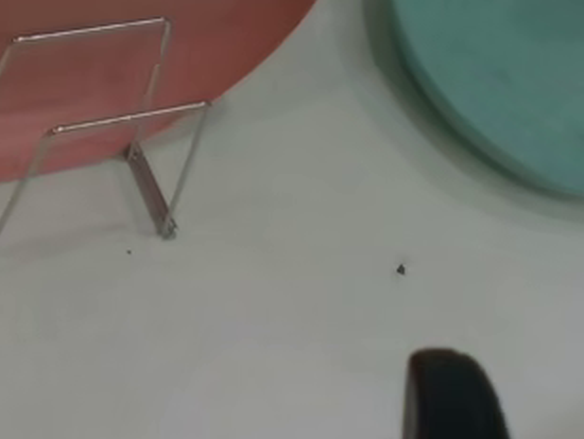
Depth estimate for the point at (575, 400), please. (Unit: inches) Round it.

20 in.

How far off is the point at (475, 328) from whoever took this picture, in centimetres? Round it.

50 cm.

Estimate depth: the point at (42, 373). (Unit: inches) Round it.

17 in.

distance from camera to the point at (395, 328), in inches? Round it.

19 in.

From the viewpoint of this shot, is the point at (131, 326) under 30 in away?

Yes.

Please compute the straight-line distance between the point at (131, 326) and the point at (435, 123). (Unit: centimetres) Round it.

19 cm.

